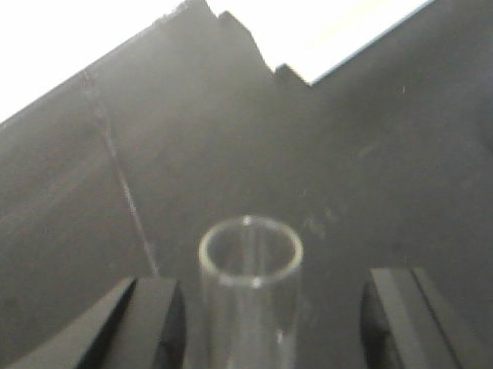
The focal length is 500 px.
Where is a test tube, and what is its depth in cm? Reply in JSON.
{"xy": [249, 254], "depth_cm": 15.0}
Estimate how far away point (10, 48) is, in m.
0.506
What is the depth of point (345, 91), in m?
0.355
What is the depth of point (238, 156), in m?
0.359
